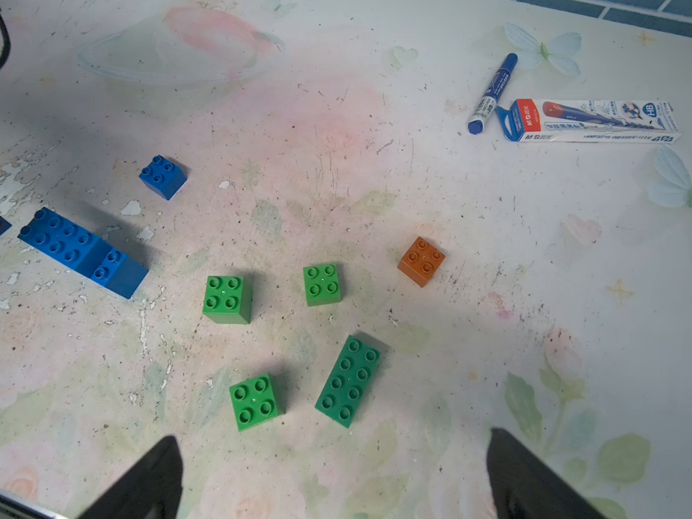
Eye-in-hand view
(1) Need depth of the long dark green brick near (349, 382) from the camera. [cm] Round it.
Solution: The depth is 28 centimeters.
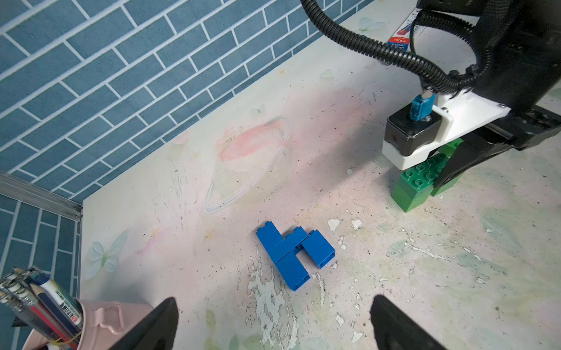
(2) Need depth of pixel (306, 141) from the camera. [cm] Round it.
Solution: The depth is 41 centimeters.
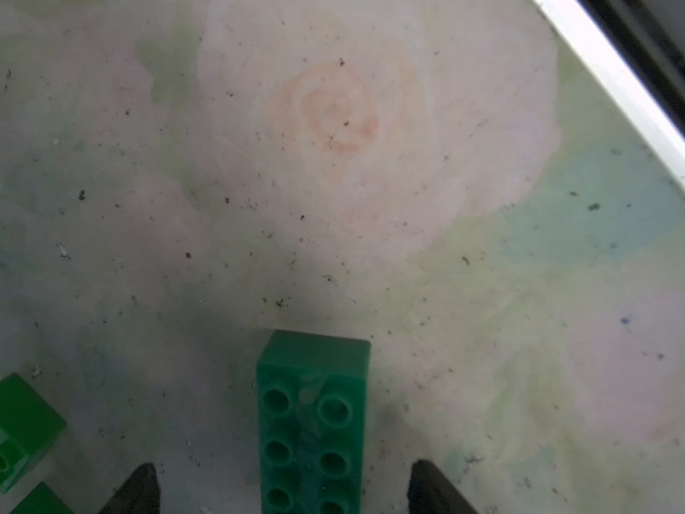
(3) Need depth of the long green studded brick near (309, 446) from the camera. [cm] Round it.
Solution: The depth is 11 centimeters.
